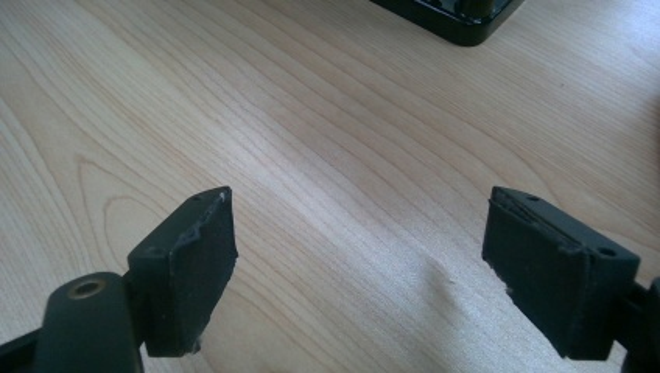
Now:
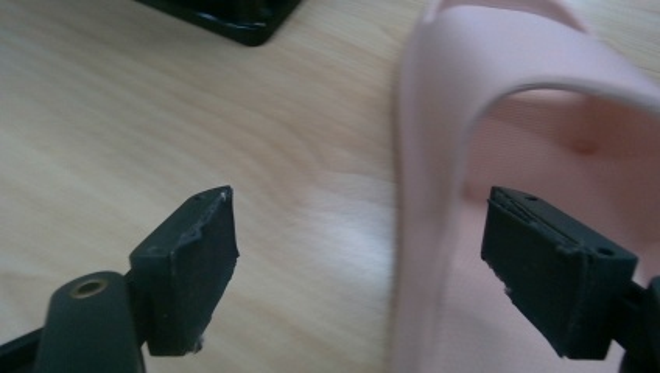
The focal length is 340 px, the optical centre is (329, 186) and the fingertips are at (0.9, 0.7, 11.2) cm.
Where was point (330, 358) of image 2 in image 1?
out of view
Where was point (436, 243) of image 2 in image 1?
out of view
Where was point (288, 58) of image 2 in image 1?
[507, 66]
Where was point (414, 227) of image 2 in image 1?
out of view
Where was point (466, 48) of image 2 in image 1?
out of view
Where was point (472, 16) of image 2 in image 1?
out of view
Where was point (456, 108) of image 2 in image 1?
out of view
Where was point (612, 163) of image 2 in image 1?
out of view
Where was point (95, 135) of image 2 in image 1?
[276, 117]
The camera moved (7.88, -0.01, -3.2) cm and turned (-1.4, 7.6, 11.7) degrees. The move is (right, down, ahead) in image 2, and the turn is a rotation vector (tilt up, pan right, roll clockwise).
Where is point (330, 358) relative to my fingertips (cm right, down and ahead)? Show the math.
Match in image 1: out of view, so can't triangulate
Depth by eye ≈ 14.0 cm
Right of the camera = (x − centre x) × depth ÷ focal length = (330 − 329) × 14.0 ÷ 340 = 0.0 cm
Down from the camera = (y − centre y) × depth ÷ focal length = (358 − 186) × 14.0 ÷ 340 = 7.1 cm
From the fingertips = (right, down, depth) − fingertips = (0.0, 7.1, 14.0) − (0.9, 0.7, 11.2) = (-0.9, 6.4, 2.8) cm
Would closing now pinch that exact spot? no
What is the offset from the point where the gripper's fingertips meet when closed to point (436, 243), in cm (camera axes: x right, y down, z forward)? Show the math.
Match in image 1: out of view, so can't triangulate
Depth by eye ≈ 13.5 cm
Right of the camera = (x − centre x) × depth ÷ focal length = (436 − 329) × 13.5 ÷ 340 = 4.2 cm
Down from the camera = (y − centre y) × depth ÷ focal length = (243 − 186) × 13.5 ÷ 340 = 2.3 cm
From the fingertips = (right, down, depth) − fingertips = (4.2, 2.3, 13.5) − (0.9, 0.7, 11.2) = (3.3, 1.6, 2.3) cm
Would closing now pinch that exact spot? no
